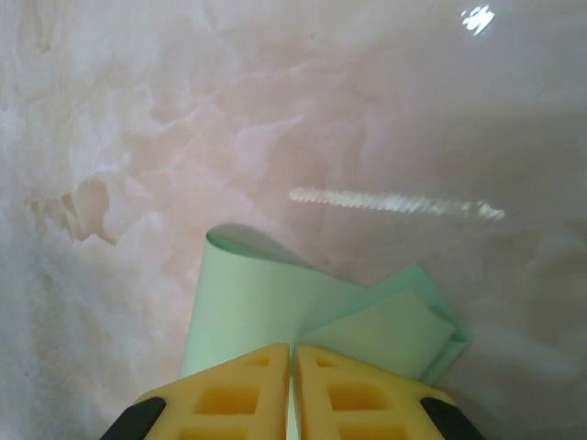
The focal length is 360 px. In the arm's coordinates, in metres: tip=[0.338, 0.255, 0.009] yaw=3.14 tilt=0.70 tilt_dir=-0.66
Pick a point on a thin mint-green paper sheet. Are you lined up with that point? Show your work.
Thin mint-green paper sheet: pixel (258, 300)
Where the gripper would land if lowered straight down: (299, 357)
Error right in the picture ≈ -0.012 m
Error up in the picture ≈ 0.014 m
Picture right, in the arm's axes = (cos(yaw), sin(yaw)) = (cos(3.14), sin(3.14)) = (-1.000, 0.002)
Picture up, in the arm's axes = (-sin(yaw), cos(yaw)) = (-0.002, -1.000)
Move = error right · picture right + error up · picture up = -0.012 · (-1.000, 0.002) + 0.014 · (-0.002, -1.000) = (0.012, -0.014) m
Goal = tip + move = (0.338, 0.255) + (0.012, -0.014) = (0.350, 0.241) m
Length of the move = √(0.012² + (-0.014)²) = 0.018 m
Lined up (within 0.02 m)? 0.018 < 0.02, so yes
